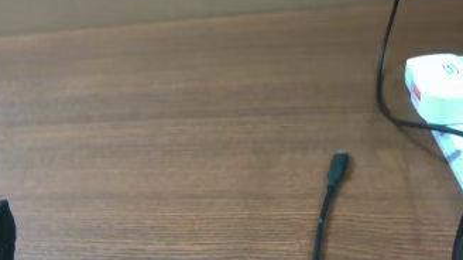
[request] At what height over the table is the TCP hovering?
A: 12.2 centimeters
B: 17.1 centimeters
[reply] B
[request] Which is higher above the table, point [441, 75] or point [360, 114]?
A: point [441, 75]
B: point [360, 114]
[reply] A
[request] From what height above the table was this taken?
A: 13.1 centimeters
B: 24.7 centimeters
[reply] B
